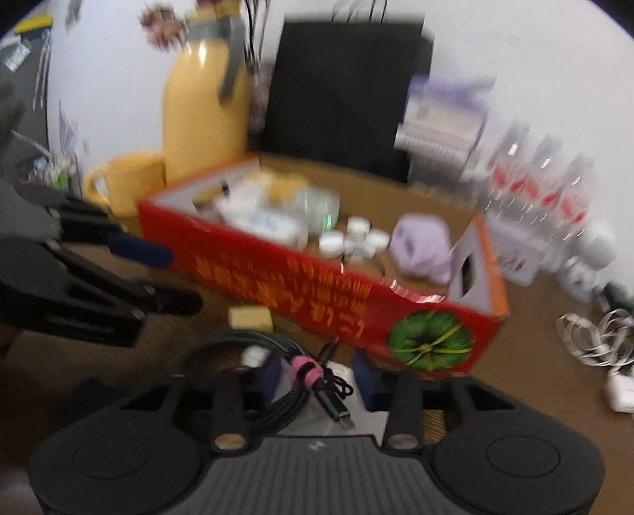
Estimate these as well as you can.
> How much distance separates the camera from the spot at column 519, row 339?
approximately 25.0 cm
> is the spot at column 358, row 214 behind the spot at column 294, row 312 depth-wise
yes
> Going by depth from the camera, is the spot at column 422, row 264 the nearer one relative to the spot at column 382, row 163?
yes
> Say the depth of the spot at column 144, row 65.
approximately 63.8 cm
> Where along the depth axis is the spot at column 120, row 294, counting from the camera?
approximately 11.7 cm
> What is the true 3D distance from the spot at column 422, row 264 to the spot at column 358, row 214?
approximately 13.8 cm
